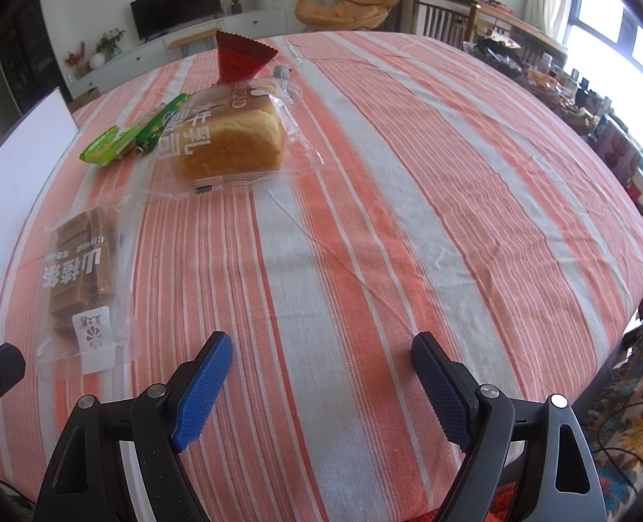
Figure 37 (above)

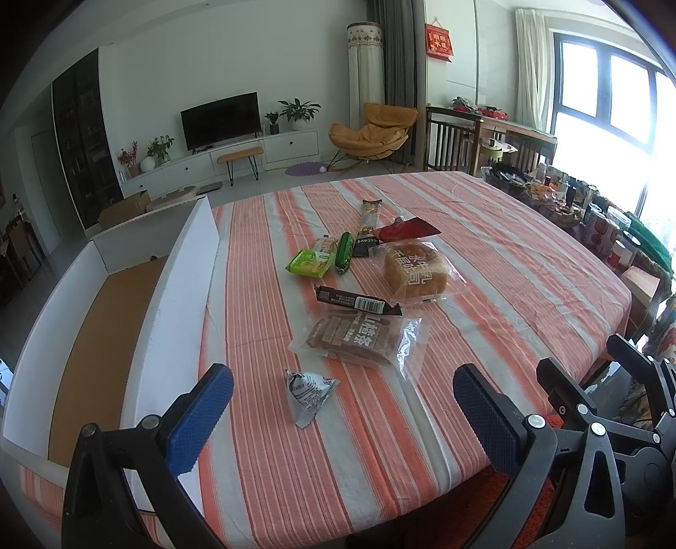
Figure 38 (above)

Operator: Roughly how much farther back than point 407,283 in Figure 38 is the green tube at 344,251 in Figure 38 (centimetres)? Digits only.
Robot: 10
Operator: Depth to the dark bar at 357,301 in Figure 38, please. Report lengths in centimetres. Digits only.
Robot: 30
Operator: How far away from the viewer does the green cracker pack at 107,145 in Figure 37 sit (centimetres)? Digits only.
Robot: 18
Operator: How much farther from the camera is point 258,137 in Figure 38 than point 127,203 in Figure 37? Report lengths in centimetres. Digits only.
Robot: 223
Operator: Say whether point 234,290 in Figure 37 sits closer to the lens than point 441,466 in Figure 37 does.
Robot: no
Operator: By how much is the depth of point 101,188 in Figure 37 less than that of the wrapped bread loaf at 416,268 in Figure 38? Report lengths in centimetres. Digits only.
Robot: 12
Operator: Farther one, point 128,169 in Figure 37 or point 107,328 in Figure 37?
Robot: point 128,169 in Figure 37
